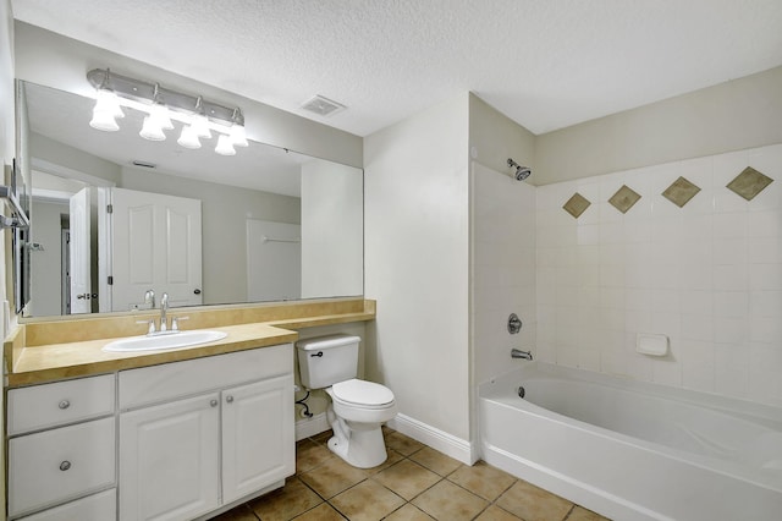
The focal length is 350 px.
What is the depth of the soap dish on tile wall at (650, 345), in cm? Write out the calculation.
Edges: (636, 345), (669, 345)
True size ≈ 20.8 cm
Size in pixels = 669 - 636 = 33 px
Distance = focal length · true size / size in pixels = 350 · 20.8 / 33 = 220.6 cm
